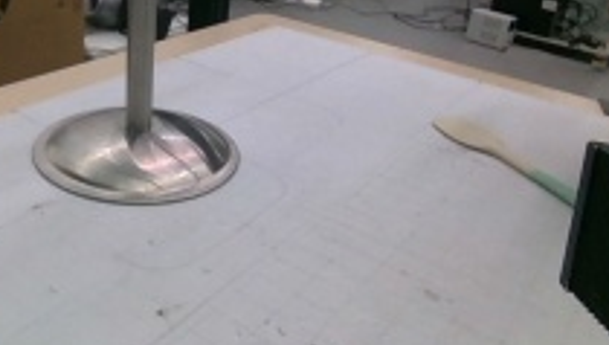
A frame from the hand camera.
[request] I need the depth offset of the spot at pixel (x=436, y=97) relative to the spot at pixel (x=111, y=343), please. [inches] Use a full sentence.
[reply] The spot at pixel (x=436, y=97) is farther from the camera than the spot at pixel (x=111, y=343) by 14.7 inches.
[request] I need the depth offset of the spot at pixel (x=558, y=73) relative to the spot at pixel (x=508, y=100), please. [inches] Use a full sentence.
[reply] The spot at pixel (x=558, y=73) is farther from the camera than the spot at pixel (x=508, y=100) by 91.4 inches.
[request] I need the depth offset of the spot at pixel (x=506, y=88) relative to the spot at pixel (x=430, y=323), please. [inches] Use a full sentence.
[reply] The spot at pixel (x=506, y=88) is farther from the camera than the spot at pixel (x=430, y=323) by 15.0 inches.
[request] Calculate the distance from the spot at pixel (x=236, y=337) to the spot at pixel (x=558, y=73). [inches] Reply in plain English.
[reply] Straight-line distance, the spot at pixel (x=236, y=337) to the spot at pixel (x=558, y=73): 117.1 inches.
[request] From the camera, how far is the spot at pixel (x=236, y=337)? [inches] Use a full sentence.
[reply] From the viewpoint of this photo, the spot at pixel (x=236, y=337) is 12.1 inches away.
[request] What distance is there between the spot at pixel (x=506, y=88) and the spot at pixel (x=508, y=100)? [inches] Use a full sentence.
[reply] Between the spot at pixel (x=506, y=88) and the spot at pixel (x=508, y=100), the distance is 2.0 inches.
